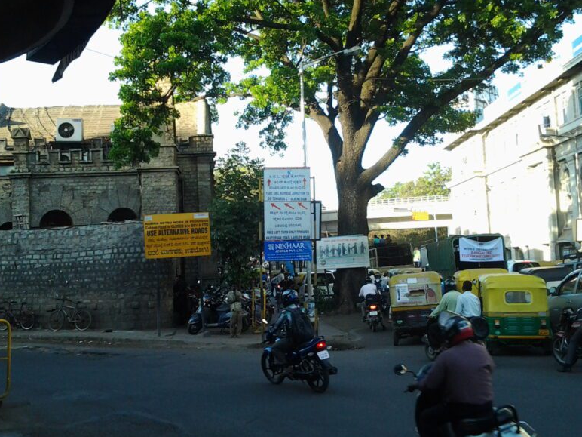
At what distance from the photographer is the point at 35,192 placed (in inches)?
1183

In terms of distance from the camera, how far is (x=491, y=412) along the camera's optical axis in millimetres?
5327

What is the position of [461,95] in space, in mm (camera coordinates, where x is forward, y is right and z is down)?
(26544, 6390, -4621)

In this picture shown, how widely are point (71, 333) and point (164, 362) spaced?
7.53 meters

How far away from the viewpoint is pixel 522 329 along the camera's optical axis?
14532 millimetres

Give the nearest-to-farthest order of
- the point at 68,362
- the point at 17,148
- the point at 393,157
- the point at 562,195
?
1. the point at 68,362
2. the point at 393,157
3. the point at 17,148
4. the point at 562,195

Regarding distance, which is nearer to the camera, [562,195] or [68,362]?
[68,362]

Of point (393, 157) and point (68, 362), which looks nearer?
point (68, 362)

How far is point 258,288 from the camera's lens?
2481cm

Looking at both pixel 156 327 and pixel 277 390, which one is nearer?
pixel 277 390

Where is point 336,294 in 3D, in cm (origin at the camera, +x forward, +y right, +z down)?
(2728, 175, 291)

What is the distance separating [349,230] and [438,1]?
859 cm

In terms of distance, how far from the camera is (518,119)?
54.5 metres

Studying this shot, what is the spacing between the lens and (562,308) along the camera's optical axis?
16.0 metres

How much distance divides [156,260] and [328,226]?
4727 centimetres

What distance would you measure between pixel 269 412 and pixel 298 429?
1.11m

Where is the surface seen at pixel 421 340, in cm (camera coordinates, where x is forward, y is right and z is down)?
(1838, 334, 313)

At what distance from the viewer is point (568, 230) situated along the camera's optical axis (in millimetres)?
47570

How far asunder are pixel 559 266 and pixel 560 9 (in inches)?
326

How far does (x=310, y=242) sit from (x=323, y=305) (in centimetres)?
992

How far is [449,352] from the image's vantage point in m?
5.51

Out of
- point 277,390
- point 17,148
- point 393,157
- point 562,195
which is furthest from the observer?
point 562,195

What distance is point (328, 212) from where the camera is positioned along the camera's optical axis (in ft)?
213
